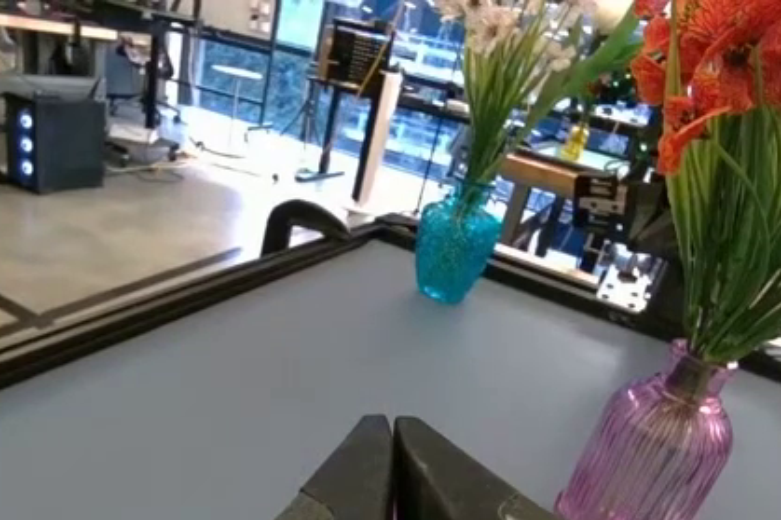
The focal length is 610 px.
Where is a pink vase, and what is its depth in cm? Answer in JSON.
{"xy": [647, 474], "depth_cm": 28.1}
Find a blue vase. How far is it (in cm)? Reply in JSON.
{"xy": [459, 246], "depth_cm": 61.5}
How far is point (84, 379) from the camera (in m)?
0.390
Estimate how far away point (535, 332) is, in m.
0.627
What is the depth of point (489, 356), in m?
0.546
